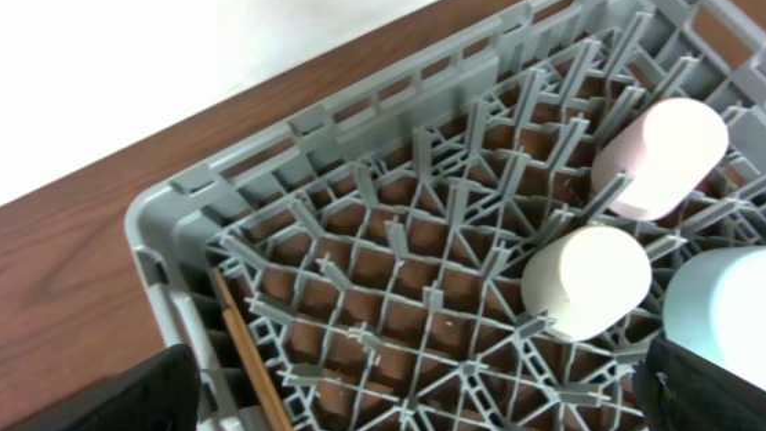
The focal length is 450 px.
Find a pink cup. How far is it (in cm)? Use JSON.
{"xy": [668, 149], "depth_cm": 30.7}
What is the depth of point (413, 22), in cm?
49.6
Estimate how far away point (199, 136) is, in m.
0.46
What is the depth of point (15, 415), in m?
0.37
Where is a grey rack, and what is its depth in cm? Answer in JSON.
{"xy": [370, 214], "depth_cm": 40.0}
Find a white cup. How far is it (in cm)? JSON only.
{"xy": [585, 281], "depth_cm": 27.6}
